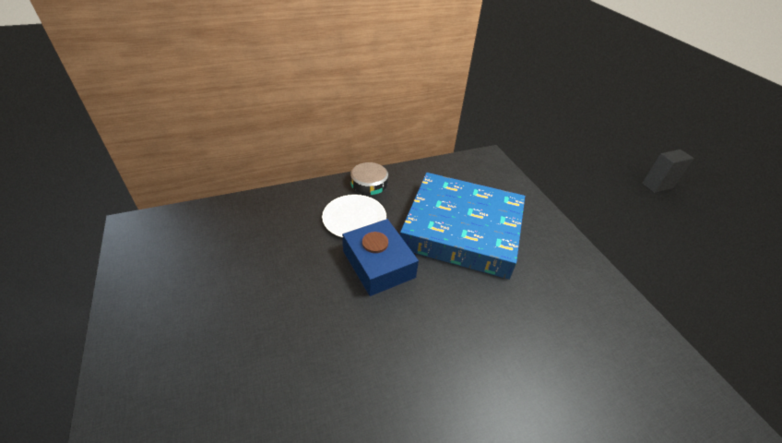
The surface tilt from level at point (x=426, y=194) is 0 deg.
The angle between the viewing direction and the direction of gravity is 46 deg.
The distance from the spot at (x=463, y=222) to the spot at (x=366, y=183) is 9.2 inches.
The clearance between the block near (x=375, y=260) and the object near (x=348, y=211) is 0.3 inches.
